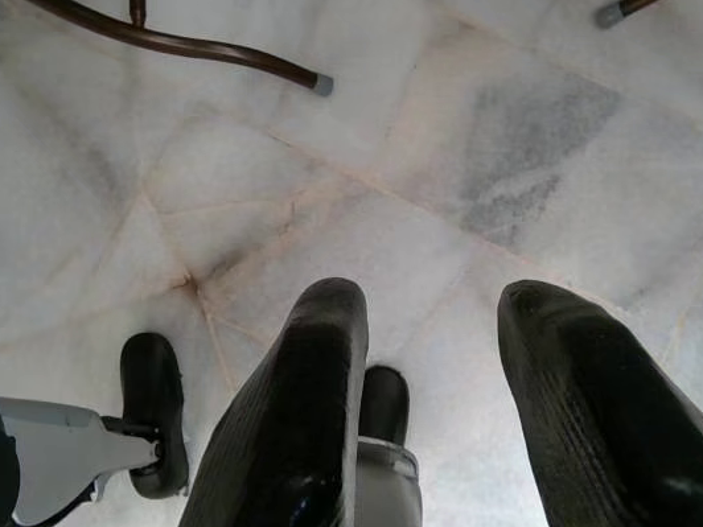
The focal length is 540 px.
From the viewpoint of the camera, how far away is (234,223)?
681 millimetres

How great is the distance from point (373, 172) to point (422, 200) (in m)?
0.07

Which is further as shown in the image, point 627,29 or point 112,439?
point 627,29

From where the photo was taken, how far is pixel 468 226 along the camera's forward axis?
661 millimetres

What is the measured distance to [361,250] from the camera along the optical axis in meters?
0.67

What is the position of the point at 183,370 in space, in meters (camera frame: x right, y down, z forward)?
(-0.209, 0.133, 0.664)

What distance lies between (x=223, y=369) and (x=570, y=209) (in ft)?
1.54

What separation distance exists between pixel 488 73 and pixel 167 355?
53.8cm

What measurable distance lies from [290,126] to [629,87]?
433mm

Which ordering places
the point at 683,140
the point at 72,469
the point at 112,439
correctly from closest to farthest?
the point at 72,469, the point at 112,439, the point at 683,140

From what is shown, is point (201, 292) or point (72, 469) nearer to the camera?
point (72, 469)

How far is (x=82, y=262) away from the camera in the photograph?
27.11 inches

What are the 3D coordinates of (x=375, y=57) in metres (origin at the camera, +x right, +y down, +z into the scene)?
(0.032, -0.269, 0.693)

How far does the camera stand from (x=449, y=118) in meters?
0.68

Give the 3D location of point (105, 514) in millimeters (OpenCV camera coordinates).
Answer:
(-300, 305, 651)

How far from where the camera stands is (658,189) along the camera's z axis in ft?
2.13

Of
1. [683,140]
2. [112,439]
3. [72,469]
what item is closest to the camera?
[72,469]

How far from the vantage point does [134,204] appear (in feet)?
2.27

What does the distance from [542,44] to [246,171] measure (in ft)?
1.36

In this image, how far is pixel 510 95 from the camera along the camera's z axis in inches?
26.61

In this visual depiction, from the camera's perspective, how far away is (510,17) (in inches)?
27.08

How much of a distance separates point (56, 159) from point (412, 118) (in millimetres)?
475
